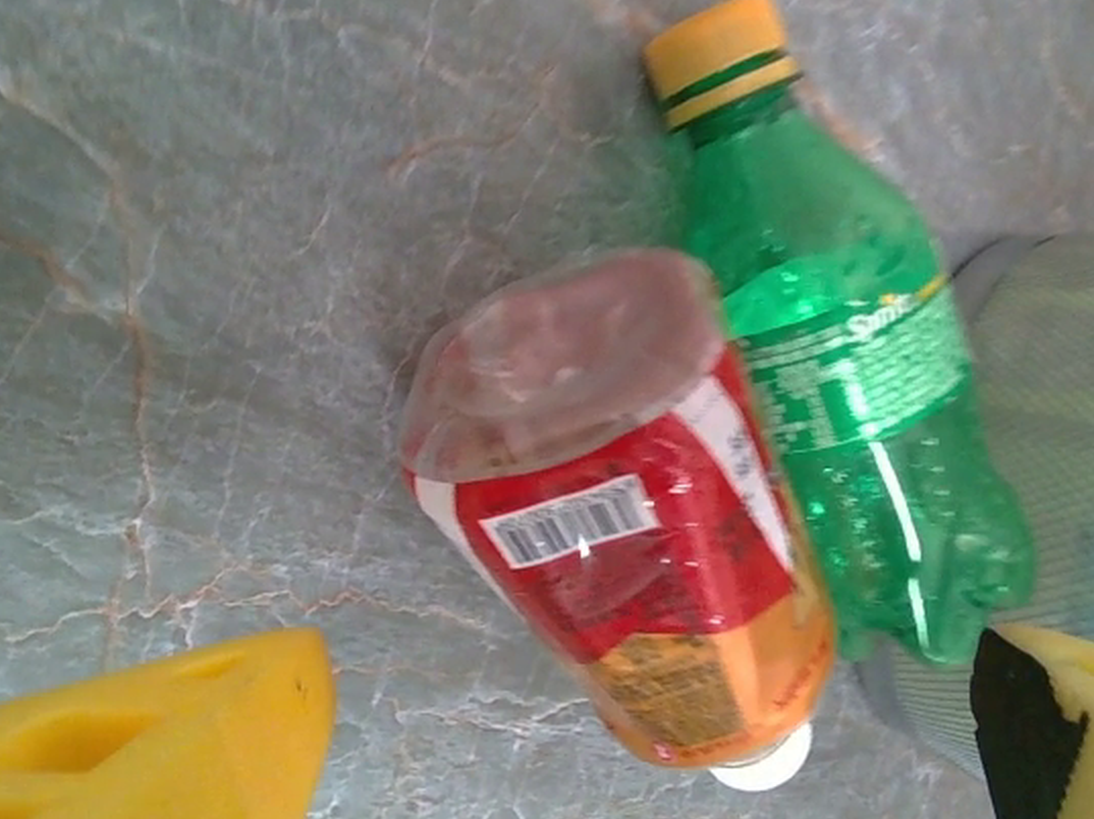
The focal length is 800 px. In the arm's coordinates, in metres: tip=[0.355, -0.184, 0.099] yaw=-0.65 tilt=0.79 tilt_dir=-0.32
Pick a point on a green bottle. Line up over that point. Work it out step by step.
Green bottle: at (858, 390)
Where the gripper would land: (450, 551)
Gap right in the image ~ 0.087 m
Gap up in the image ~ 0.013 m
Image right, in the arm's axes = (cos(yaw), sin(yaw)) = (cos(-0.65), sin(-0.65)) = (0.796, -0.605)
Image up, in the arm's axes = (-sin(yaw), cos(yaw)) = (0.605, 0.796)
Move = gap right * image right + gap up * image up = 0.087 * (0.796, -0.605) + 0.013 * (0.605, 0.796) = (0.077, -0.042) m
Goal = tip + move = (0.355, -0.184) + (0.077, -0.042) = (0.432, -0.226) m
Distance to move = sqrt(0.077**2 + (-0.042)**2) = 0.088 m
Lined up before the move (within 0.02 m)? 0.088 >= 0.02, so no
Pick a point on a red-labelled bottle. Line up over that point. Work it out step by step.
Red-labelled bottle: at (616, 565)
Where the gripper would land: (450, 551)
Gap right in the image ~ 0.021 m
Gap up in the image ~ -0.004 m
Image right, in the arm's axes = (cos(yaw), sin(yaw)) = (cos(-0.65), sin(-0.65)) = (0.796, -0.605)
Image up, in the arm's axes = (-sin(yaw), cos(yaw)) = (0.605, 0.796)
Move = gap right * image right + gap up * image up = 0.021 * (0.796, -0.605) + (-0.004) * (0.605, 0.796) = (0.014, -0.016) m
Goal = tip + move = (0.355, -0.184) + (0.014, -0.016) = (0.369, -0.200) m
Distance to move = sqrt(0.014**2 + (-0.016)**2) = 0.021 m
Lined up before the move (within 0.02 m)? 0.021 >= 0.02, so no
